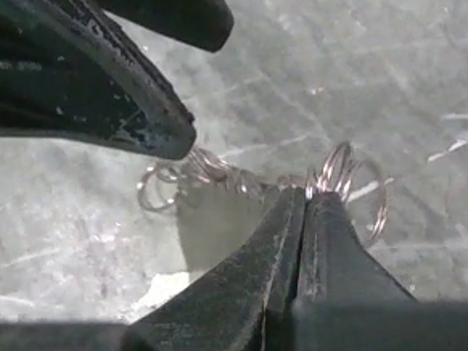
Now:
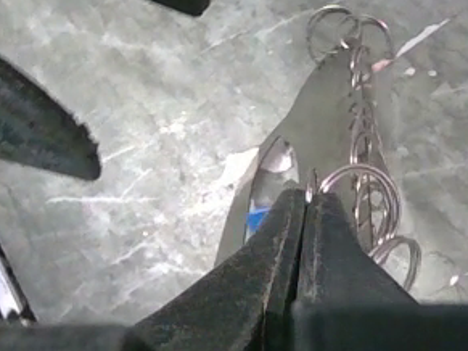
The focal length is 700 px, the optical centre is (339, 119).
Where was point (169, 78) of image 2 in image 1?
[109, 186]
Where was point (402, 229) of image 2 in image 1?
out of view
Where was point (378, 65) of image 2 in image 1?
hidden
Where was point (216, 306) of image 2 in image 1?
on the gripper
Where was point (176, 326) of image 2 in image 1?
on the gripper
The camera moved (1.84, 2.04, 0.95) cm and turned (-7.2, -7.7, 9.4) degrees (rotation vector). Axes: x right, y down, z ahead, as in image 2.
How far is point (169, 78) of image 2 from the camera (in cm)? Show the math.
Match in image 1: (109, 186)
Lens distortion: small
Corrected for the turn = (109, 186) rotated by (7.2, 7.7, -9.4) degrees = (217, 125)
Parallax in x = 217 - 169 = 48 px
Pixels from centre = 217 - 339 = -122 px
Depth = (focal length * move right - pixels from centre * move ahead) / parallax = (700 * 1.84 - (-122) * 0.95) / 48 = (1288 - (-115.9)) / 48 = 1403.9 / 48 = 29.2 cm
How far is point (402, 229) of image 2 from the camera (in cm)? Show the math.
Match in image 1: out of view, so can't triangulate
Depth ~ 27.2 cm
